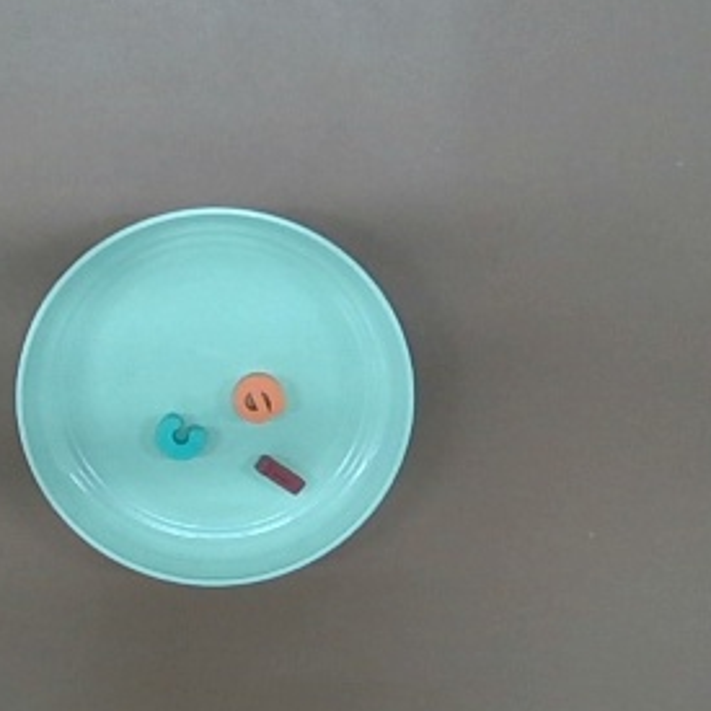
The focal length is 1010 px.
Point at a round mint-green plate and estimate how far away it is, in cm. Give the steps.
Pixel: (184, 303)
Opposite edges: (16, 398), (412, 398)
Span in pixels = 412 - 16 = 396 px
True span ~ 19.7 cm
Depth = focal length * true span / span in pixels = 1010 * 19.7 / 396 = 50.2 cm
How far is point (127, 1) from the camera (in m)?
0.469
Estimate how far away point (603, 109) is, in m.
0.487
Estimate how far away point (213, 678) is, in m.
0.569
